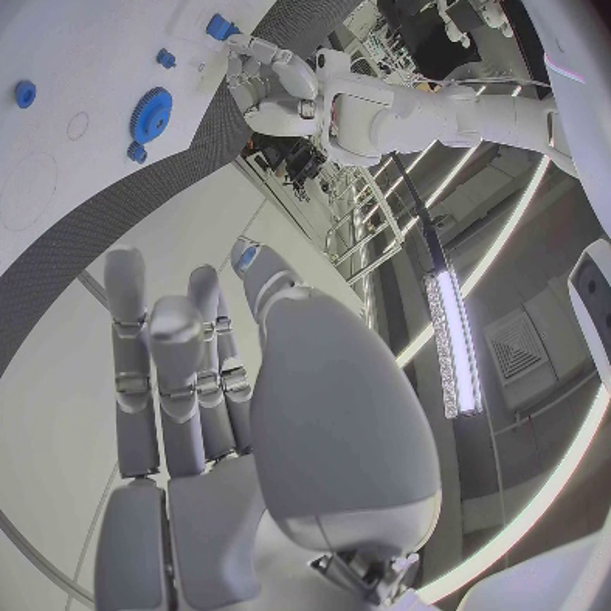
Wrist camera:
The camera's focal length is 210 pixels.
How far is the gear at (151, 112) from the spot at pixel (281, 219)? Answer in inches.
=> 54
